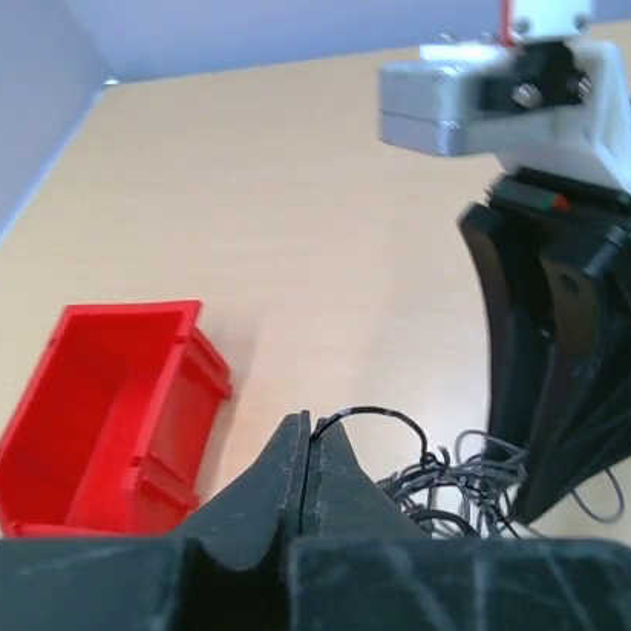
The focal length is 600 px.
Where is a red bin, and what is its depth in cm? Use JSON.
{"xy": [97, 457], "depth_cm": 46.5}
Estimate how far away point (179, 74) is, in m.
0.792
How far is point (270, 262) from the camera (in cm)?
53.2
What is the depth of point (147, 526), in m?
0.369
